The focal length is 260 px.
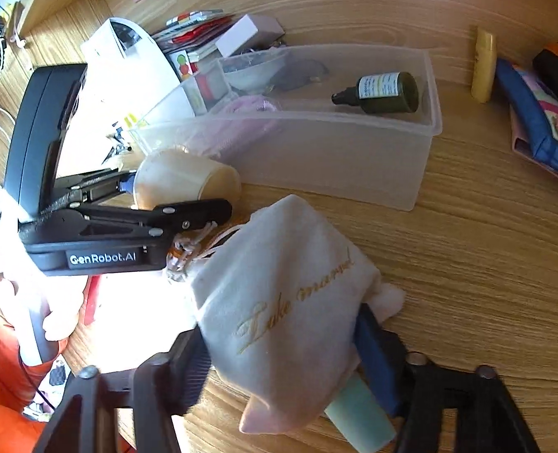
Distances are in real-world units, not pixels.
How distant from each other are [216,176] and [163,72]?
248mm

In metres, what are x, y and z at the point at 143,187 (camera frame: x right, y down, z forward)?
(-0.101, -0.031, 0.170)

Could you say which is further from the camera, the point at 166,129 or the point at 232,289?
the point at 166,129

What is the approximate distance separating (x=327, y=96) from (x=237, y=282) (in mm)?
260

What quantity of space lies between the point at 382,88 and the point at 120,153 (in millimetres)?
417

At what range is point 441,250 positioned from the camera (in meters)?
0.139

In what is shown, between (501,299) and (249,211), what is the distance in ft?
0.633

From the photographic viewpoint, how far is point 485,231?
0.135 meters

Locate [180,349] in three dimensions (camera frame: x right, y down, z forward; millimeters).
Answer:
(-37, 45, 81)

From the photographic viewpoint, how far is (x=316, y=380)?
3.46 inches

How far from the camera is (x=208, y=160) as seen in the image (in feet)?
0.585

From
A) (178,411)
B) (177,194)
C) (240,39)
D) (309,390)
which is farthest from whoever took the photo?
(240,39)

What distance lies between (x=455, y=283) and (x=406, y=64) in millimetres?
214

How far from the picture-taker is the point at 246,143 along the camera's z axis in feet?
0.583

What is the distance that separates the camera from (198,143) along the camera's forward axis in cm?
19.6

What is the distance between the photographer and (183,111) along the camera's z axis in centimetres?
27.6

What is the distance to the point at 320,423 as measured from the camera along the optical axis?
4.04 inches

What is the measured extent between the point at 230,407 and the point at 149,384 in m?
0.085

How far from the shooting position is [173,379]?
0.222ft

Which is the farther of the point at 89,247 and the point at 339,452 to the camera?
the point at 89,247

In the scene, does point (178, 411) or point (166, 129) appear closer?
point (178, 411)

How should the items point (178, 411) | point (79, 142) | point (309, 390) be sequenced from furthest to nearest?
point (79, 142) → point (309, 390) → point (178, 411)

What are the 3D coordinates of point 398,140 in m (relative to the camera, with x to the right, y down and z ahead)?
(0.066, -0.049, 0.125)
